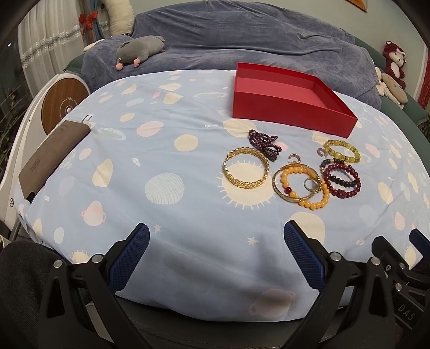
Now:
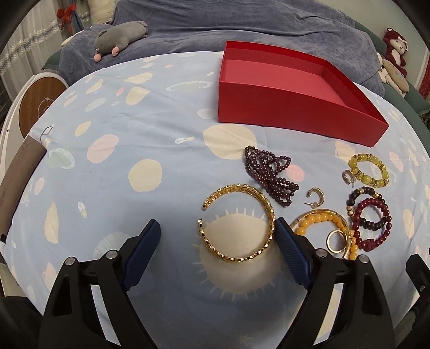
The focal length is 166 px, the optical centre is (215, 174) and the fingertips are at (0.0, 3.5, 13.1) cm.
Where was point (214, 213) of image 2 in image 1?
[230, 162]
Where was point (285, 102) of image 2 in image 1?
[280, 106]
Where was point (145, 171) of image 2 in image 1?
[186, 140]
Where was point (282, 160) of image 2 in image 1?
[272, 138]
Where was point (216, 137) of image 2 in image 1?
[231, 125]
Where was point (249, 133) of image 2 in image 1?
[252, 124]
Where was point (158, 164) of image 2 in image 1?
[195, 137]
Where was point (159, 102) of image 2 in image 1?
[190, 104]
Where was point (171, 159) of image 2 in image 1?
[203, 135]
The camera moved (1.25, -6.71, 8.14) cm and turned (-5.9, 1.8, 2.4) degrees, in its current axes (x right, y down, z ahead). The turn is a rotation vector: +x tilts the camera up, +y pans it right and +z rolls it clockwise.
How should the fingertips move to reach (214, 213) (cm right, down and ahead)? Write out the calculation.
Same point in image 1: (230, 162)
Lens distortion: small
Corrected for the turn = (230, 162) rotated by (5.9, -1.8, -2.4) degrees = (224, 144)
Parallax in y = 144 - 213 = -69 px
Pixels from centre = 144 - 174 = -30 px
Depth = (focal length × move down - pixels from centre × move ahead) / parallax = (166 × (-6.71) - (-30) × 8.14) / (-69) = (-1113.86 - (-244.2)) / (-69) = -869.66 / (-69) = 12.6 cm
Right of the camera = (x - centre x) × depth / focal length = (214 - 215) × 12.6 / 166 = -0.1 cm
Down from the camera = (y - centre y) × depth / focal length = (213 - 174) × 12.6 / 166 = 3.0 cm
Offset = (right, down, depth) - fingertips = (-0.1, 3.0, 12.6) - (0.0, 3.5, 13.1) = (-0.1, -0.5, -0.5) cm
Between the fingers? yes
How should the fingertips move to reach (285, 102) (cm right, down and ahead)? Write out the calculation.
Same point in image 1: (280, 106)
Lens distortion: too large to triangulate
Depth ≈ 14.4 cm
Right of the camera ≈ 7.0 cm
Down from the camera ≈ -7.2 cm
Offset = (right, down, depth) - fingertips = (7.0, -7.2, 14.4) - (0.0, 3.5, 13.1) = (7.0, -10.7, 1.3) cm
Between the fingers? no
